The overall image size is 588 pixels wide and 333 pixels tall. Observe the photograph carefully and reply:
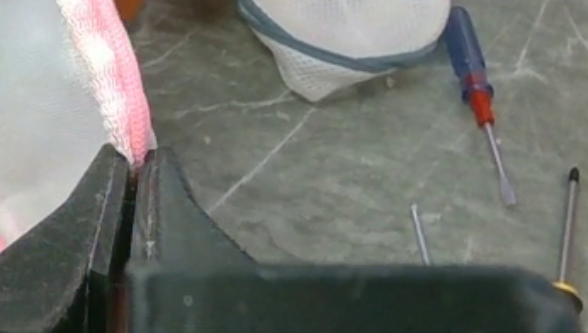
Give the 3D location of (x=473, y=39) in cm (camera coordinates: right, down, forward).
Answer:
(12.3, -8.9, 53.4)

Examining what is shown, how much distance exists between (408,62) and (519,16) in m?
0.15

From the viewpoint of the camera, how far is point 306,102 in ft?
1.59

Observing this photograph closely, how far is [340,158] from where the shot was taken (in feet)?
1.53

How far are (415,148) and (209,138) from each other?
132 millimetres

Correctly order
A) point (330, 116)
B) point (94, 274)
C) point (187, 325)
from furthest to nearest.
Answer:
point (330, 116), point (94, 274), point (187, 325)

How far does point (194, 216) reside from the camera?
4.06 inches

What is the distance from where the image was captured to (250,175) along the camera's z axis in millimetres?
442

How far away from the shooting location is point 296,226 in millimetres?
432

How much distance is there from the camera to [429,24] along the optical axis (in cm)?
49.7

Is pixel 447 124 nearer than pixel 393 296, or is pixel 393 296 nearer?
pixel 393 296

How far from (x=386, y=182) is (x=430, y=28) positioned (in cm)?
10.9

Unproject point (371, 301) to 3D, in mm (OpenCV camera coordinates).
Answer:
(3, 6, 35)

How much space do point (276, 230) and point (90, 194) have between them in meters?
0.32

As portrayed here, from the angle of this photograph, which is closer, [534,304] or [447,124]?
[534,304]

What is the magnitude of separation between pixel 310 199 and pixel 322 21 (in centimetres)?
12.2

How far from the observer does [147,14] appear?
495mm

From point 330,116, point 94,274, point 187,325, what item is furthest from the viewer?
point 330,116

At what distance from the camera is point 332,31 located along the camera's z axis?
1.587 feet

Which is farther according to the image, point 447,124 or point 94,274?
point 447,124

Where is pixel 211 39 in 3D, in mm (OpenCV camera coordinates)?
(-57, -86, 497)

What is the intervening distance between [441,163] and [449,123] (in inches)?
1.39

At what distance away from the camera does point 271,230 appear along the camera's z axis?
16.79 inches
